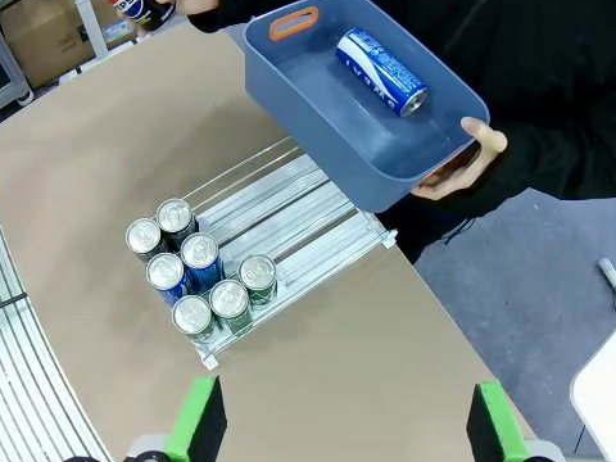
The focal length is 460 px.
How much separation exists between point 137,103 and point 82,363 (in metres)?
0.509

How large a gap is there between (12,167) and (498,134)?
87.1 centimetres

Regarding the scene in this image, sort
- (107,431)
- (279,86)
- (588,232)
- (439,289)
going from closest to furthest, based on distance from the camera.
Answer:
(279,86) < (107,431) < (439,289) < (588,232)

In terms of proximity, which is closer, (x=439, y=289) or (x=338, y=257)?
(x=338, y=257)

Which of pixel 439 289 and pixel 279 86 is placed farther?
pixel 439 289

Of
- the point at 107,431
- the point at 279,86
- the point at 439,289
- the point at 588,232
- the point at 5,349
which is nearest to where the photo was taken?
the point at 279,86

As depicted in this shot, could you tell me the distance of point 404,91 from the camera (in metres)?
0.562

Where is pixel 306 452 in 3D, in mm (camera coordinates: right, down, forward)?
(-6, 341, 657)

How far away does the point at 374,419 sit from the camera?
68.3cm

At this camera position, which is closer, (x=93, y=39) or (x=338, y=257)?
(x=338, y=257)

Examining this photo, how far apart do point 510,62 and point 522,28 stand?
0.053 meters

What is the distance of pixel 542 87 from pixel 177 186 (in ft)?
2.025

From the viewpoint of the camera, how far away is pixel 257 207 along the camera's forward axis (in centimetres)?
79.6

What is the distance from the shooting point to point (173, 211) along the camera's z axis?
25.73 inches

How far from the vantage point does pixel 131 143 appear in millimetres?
832

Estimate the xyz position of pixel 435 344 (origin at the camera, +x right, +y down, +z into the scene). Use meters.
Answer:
(0.213, 0.189, 0.735)

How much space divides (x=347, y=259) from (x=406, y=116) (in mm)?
279

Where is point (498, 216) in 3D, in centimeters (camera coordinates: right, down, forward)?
(82.0, -7.2, 187.9)

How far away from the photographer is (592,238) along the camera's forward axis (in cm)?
188.2

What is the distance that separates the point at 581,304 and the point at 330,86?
1714mm

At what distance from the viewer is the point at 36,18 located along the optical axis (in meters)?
1.604

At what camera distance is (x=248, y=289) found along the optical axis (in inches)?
24.06

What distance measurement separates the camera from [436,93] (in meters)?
0.575
